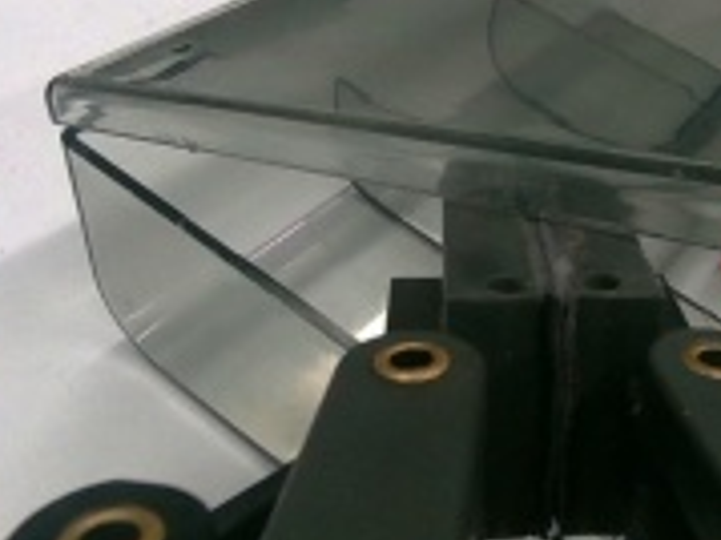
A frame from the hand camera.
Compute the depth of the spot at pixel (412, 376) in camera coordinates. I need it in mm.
Measured from the camera, the spot at pixel (412, 376) is 76 mm away.
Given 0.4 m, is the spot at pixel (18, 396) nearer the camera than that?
yes
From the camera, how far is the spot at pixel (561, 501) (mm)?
The estimated depth of the spot at pixel (561, 501) from the camera is 86 mm.
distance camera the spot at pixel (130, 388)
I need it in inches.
Measured from the camera, the spot at pixel (130, 388) is 6.2 in away.
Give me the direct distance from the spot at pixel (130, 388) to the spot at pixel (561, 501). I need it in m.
A straight line from the spot at pixel (130, 388) to the spot at pixel (561, 501) would be 0.093 m long.
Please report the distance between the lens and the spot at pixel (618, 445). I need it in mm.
The z-distance from the camera to the spot at pixel (618, 445) is 84 mm.
